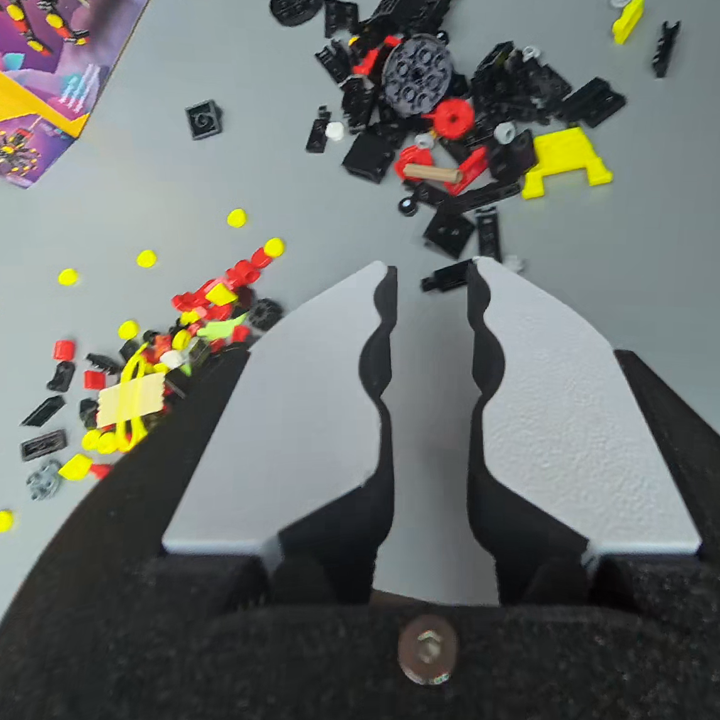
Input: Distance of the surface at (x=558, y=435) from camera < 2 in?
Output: No
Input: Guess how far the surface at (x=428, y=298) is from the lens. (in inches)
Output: Approximately 7.4 in
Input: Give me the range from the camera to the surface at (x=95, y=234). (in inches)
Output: Approximately 10.8 in
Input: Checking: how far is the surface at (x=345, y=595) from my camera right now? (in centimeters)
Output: Approximately 17.5 cm
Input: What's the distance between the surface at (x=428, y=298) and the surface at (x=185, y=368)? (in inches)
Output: Approximately 4.1 in
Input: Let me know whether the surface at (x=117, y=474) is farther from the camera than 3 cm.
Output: Yes
